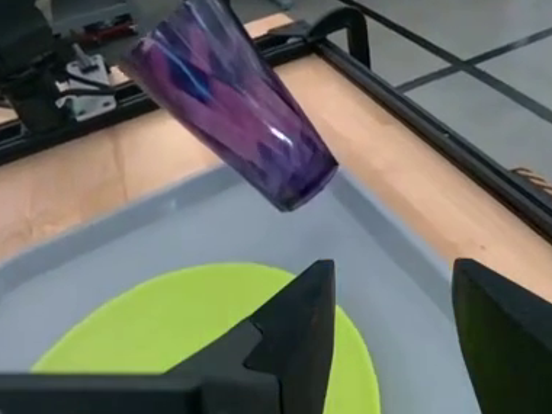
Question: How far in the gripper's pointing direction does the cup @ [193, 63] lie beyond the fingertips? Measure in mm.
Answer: Approx. 223 millimeters.

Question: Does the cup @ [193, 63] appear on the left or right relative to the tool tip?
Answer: For the cup @ [193, 63], it's left.

